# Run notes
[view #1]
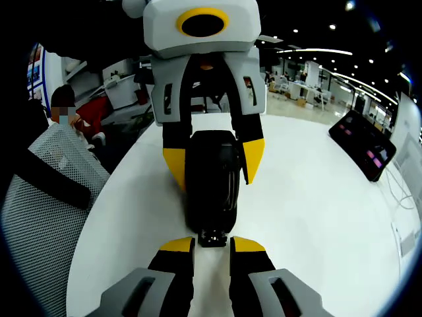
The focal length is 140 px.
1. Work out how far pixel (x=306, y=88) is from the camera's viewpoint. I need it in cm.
272.4 cm
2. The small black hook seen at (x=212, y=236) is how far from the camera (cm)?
12.5 cm
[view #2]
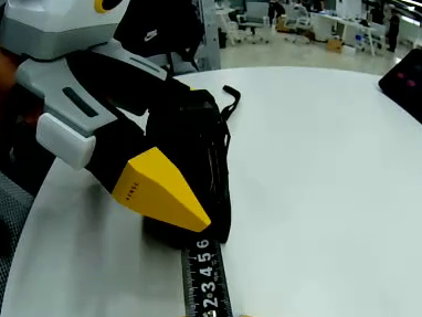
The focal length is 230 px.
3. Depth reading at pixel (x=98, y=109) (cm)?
10.7 cm
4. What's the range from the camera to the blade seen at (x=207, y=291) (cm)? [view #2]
10.7 cm
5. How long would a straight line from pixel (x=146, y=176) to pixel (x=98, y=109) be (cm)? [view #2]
4.3 cm
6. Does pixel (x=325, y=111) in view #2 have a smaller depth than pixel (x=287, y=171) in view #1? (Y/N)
N
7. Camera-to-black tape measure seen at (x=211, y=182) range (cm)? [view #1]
10.9 cm
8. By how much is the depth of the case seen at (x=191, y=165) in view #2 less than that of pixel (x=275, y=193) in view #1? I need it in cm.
3.8 cm
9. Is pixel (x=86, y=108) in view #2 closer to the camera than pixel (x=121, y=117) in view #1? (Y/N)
Y
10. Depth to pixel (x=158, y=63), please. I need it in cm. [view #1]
9.2 cm
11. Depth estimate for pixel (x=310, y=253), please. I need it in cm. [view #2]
14.0 cm
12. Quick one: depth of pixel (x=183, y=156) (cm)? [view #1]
12.5 cm
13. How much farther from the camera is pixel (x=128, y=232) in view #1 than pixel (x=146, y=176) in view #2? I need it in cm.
3.0 cm
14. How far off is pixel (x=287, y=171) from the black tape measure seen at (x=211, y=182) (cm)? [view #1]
15.2 cm
